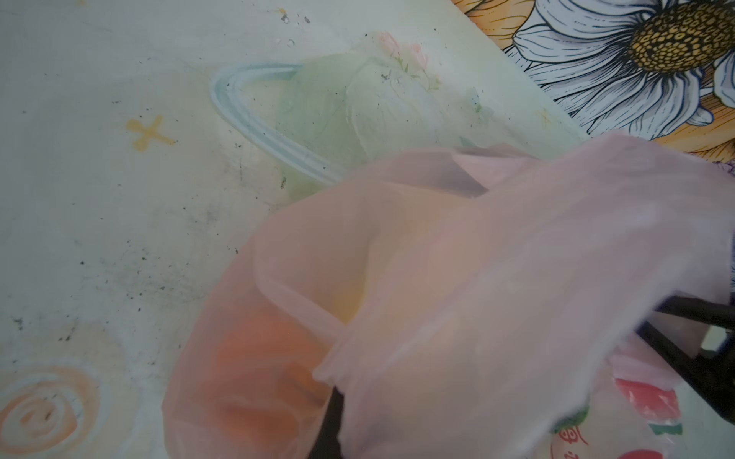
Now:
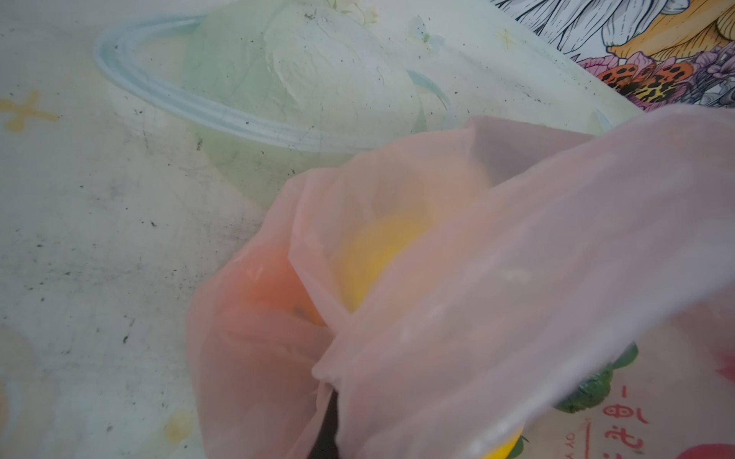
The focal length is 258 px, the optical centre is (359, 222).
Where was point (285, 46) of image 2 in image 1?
[362, 101]
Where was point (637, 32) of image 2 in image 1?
[662, 134]
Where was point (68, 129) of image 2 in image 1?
[180, 153]
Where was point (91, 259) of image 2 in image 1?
[183, 278]
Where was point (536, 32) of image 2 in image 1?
[570, 115]
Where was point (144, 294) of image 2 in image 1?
[222, 317]
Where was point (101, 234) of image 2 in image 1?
[194, 255]
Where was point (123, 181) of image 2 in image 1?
[218, 208]
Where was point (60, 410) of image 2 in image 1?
[139, 419]
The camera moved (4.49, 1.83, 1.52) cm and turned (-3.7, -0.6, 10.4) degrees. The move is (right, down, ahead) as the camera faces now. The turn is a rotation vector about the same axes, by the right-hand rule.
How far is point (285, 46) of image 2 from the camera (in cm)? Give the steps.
Same point in image 1: (362, 101)
Lens distortion: small, but non-square pixels can throw off triangulation
Estimated depth ≈ 20.7 cm
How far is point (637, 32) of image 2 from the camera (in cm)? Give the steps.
Same point in image 1: (662, 134)
Lens distortion: small, but non-square pixels can throw off triangulation
Estimated depth ≈ 37.9 cm
